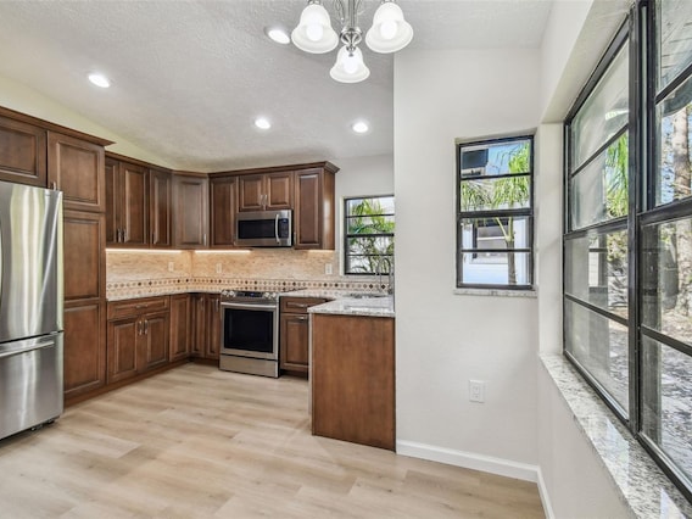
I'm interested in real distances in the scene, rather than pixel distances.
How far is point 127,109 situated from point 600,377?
421cm

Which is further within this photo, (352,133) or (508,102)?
(352,133)

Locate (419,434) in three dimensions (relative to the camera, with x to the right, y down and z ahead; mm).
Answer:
(478, 1136, 2273)

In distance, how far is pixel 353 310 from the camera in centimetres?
243

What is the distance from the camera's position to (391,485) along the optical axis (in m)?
1.99

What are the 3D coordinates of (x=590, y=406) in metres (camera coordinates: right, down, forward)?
(0.88, 0.53, 1.27)

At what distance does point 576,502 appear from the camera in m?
1.30

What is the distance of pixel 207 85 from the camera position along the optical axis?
2.95 m

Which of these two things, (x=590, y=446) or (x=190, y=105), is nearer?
(x=590, y=446)

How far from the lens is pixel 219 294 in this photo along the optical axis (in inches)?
165

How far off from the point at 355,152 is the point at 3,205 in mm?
3033

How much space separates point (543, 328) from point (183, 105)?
3481 mm

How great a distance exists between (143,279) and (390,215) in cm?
305

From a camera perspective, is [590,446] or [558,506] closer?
[590,446]

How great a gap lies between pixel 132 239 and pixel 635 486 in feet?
13.9

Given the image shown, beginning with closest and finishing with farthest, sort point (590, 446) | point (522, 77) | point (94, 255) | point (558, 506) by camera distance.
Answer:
point (590, 446)
point (558, 506)
point (522, 77)
point (94, 255)

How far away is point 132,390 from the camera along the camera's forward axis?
11.2ft

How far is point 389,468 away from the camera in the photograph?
7.05 feet

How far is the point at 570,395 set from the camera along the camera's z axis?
54.5 inches

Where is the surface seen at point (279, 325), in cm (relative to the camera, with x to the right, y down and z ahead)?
(-72, 72, 379)

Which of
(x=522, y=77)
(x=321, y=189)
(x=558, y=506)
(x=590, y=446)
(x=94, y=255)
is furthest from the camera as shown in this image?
(x=321, y=189)

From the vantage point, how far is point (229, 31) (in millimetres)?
2318

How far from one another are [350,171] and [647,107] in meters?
3.27
